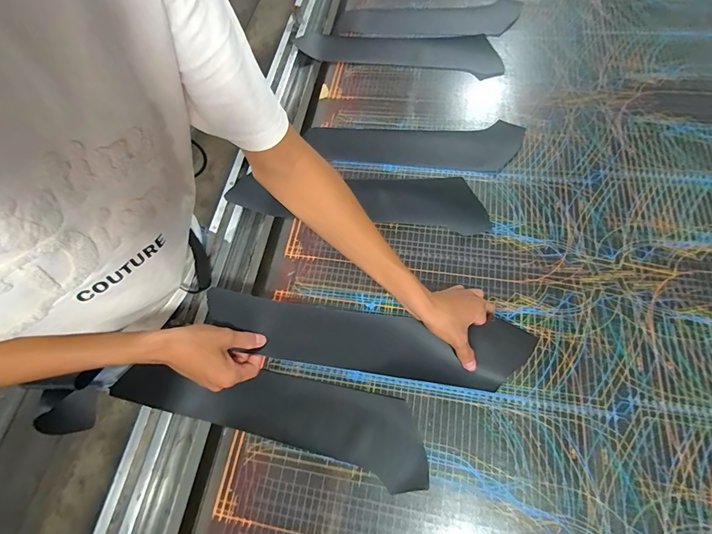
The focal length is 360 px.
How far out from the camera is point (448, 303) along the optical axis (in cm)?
47.8

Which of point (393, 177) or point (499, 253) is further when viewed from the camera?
point (393, 177)

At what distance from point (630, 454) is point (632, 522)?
7.6 cm

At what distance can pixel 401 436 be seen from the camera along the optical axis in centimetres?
49.9

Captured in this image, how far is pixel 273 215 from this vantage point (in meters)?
0.66

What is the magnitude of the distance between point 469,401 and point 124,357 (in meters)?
0.44

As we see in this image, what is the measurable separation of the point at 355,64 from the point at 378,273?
1.923 feet

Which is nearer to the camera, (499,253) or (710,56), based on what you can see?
(499,253)

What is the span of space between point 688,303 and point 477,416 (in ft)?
1.21

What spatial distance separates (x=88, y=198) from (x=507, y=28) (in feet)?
2.95

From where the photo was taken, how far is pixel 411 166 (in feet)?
2.25

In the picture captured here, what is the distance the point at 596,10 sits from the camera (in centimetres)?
81.9

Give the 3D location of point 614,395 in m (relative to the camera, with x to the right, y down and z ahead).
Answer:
(0.358, 0.178, 0.501)

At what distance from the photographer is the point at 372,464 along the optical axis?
48.7 centimetres

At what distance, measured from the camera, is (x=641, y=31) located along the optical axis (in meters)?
0.78

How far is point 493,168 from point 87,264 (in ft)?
2.07

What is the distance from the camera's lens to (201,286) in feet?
1.85

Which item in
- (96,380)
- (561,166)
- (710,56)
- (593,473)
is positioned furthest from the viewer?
(710,56)

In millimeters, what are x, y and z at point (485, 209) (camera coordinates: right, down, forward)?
(227, -100, 633)

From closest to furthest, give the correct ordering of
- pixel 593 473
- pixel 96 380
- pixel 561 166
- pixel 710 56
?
pixel 593 473 → pixel 96 380 → pixel 561 166 → pixel 710 56

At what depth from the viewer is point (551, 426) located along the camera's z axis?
1.611 ft

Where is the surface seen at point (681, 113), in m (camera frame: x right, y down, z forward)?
(0.628, -0.296, 0.697)

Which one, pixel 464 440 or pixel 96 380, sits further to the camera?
pixel 96 380
